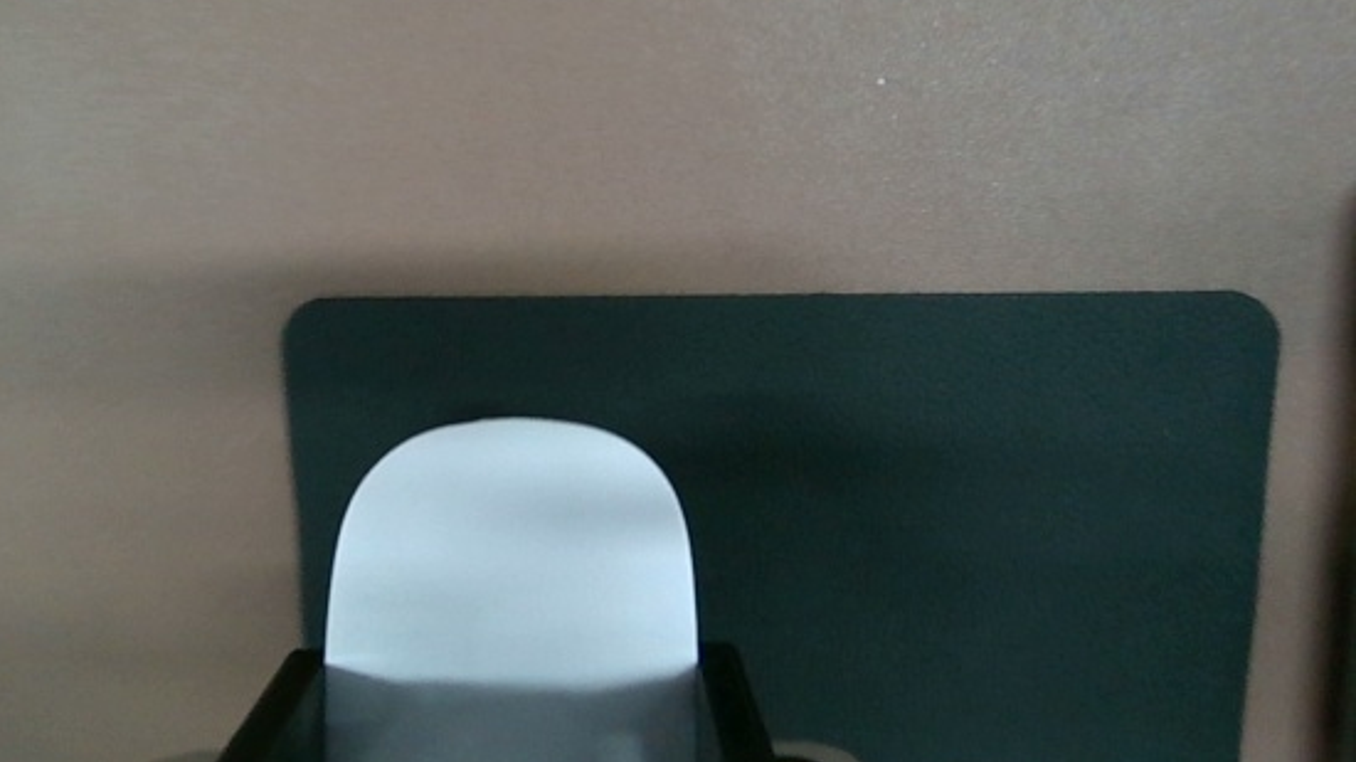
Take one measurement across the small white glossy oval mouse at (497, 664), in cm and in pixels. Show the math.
Actual span ≈ 5.7 cm
Edges: (326, 664), (698, 664)
Span in pixels = 698 - 326 = 372 px
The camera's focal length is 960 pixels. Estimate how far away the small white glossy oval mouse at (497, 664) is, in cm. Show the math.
Distance from the camera = focal length * actual span / span in pixels = 960 * 5.7 / 372 = 14.7 cm
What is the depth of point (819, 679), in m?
0.210
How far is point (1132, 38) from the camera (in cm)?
17.9
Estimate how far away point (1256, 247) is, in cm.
18.3
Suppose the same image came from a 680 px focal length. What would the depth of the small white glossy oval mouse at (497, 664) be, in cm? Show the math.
Distance from the camera = focal length * actual span / span in pixels = 680 * 5.7 / 372 = 10.4 cm
